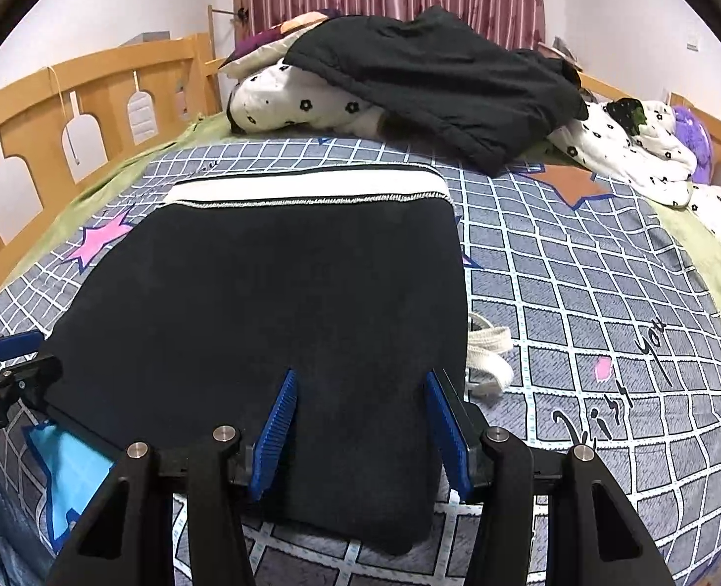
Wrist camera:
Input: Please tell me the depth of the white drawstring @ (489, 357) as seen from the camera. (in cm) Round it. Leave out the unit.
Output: 15
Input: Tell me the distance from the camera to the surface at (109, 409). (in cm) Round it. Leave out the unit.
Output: 11
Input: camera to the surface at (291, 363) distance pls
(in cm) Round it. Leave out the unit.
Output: 14
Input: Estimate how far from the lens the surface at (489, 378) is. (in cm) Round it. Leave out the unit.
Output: 15
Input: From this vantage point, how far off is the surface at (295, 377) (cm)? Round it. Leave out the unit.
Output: 13
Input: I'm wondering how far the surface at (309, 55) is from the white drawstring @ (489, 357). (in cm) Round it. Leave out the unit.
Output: 58
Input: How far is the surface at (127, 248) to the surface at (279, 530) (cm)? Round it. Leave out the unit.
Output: 27
